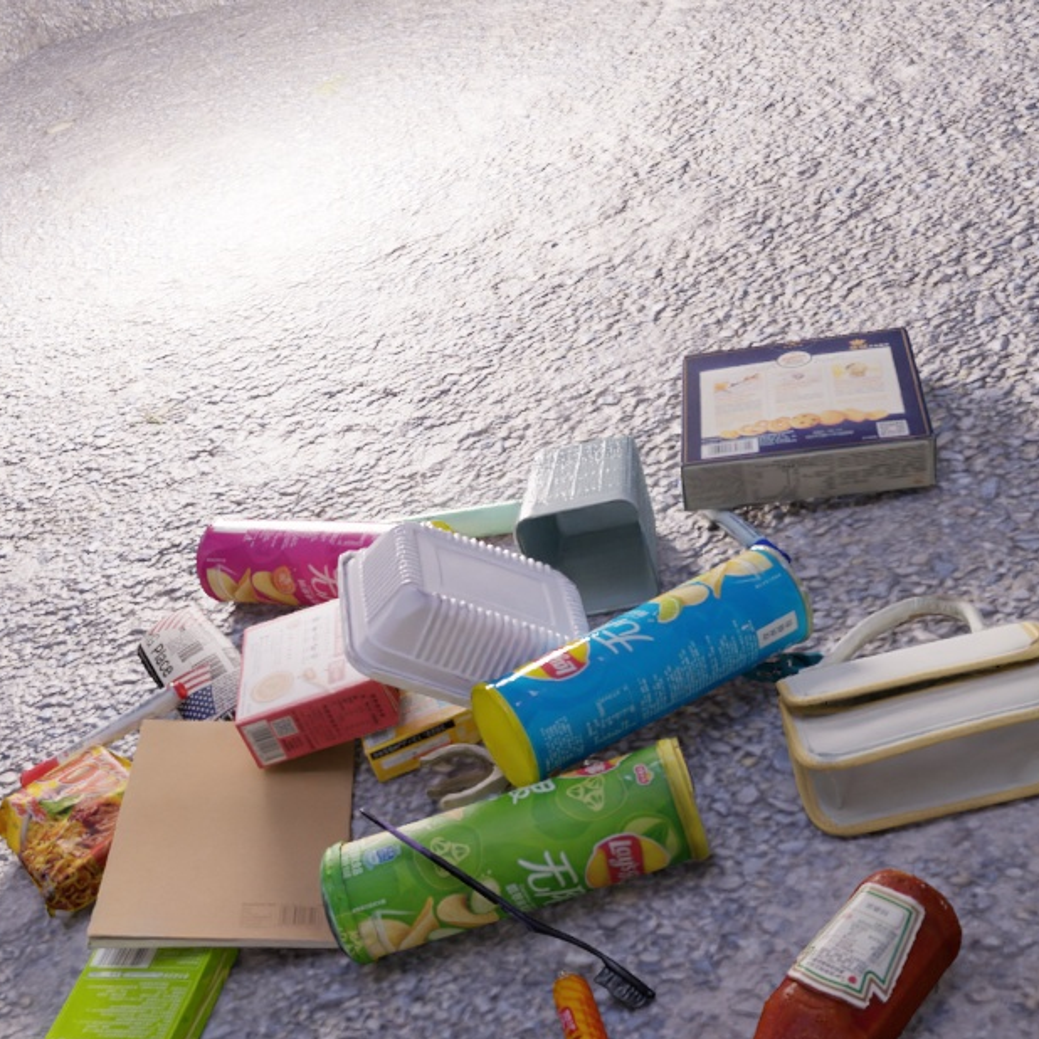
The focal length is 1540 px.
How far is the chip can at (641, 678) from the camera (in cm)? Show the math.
Edges: (485, 745), (800, 585)
Real span parallel to the image plane ~ 21.7 cm
Apparent span = sqrt((800 - 485)**2 + (745 - 585)**2) = 353 px
Depth = focal length * real span / apparent span = 1540 * 21.7 / 353 = 94.7 cm
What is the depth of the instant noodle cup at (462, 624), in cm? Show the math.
Edges: (340, 557), (581, 637)
Real span parallel to the image plane ~ 16.5 cm
Apparent span = sqrt((581 - 340)**2 + (637 - 557)**2) = 254 px
Depth = focal length * real span / apparent span = 1540 * 16.5 / 254 = 100.0 cm
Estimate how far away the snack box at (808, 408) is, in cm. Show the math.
Edges: (680, 439), (928, 408)
Real span parallel to the image plane ~ 19.0 cm
Apparent span = sqrt((928 - 680)**2 + (439 - 408)**2) = 250 px
Depth = focal length * real span / apparent span = 1540 * 19.0 / 250 = 117.0 cm
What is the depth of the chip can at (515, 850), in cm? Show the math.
Edges: (326, 912), (696, 798)
Real span parallel to the image plane ~ 22.1 cm
Apparent span = sqrt((696 - 326)**2 + (912 - 798)**2) = 387 px
Depth = focal length * real span / apparent span = 1540 * 22.1 / 387 = 87.9 cm
